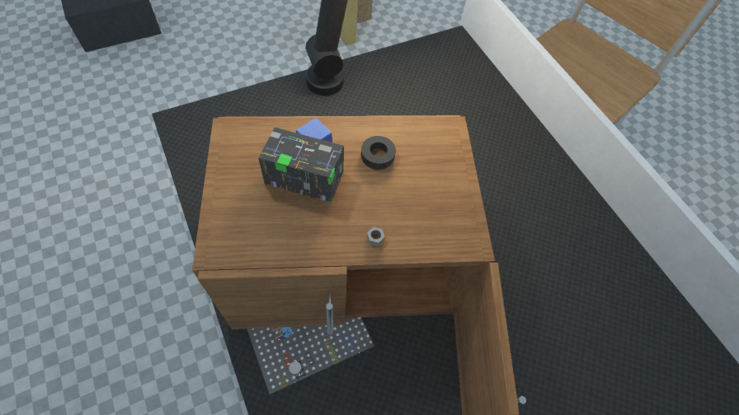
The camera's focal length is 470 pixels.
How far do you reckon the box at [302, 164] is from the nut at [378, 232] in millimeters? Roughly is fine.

165mm

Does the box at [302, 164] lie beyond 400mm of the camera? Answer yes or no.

yes

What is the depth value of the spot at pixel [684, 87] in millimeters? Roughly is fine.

2397mm

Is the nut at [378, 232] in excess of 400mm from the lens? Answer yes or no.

yes

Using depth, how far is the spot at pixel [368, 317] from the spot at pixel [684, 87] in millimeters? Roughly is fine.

2285mm

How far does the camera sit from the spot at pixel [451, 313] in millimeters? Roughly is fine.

1002mm

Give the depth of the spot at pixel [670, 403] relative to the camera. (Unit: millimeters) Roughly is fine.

942mm

